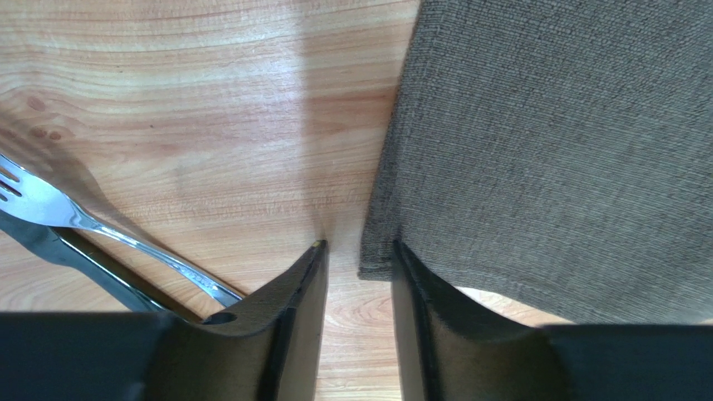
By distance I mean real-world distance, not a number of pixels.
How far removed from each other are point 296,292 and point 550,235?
0.359 feet

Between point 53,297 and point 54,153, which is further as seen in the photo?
point 53,297

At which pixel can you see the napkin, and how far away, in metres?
(552,142), 0.127 metres

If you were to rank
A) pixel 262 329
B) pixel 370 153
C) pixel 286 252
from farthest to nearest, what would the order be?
pixel 286 252 > pixel 370 153 > pixel 262 329

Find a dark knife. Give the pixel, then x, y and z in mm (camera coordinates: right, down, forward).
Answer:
(83, 259), at (-116, 23, 150)

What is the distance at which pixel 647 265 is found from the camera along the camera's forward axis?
15.2 centimetres

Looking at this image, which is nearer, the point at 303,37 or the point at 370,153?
the point at 303,37

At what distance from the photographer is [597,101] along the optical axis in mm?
119

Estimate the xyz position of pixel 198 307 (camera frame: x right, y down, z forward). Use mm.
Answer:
(-78, 49, 171)

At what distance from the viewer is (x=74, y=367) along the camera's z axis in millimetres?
30

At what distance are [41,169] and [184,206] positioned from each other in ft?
0.172

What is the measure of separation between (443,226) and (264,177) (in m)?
0.072

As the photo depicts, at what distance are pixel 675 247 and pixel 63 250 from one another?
0.252 m

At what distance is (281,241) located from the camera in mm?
151

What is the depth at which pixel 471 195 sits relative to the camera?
0.137 m

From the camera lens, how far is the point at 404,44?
11.0 cm

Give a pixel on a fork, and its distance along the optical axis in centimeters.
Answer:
[101, 230], 14.1 centimeters

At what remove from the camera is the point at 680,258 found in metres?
0.150

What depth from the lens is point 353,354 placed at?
190mm

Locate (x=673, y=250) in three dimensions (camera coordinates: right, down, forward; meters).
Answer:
(0.129, 0.019, 0.148)
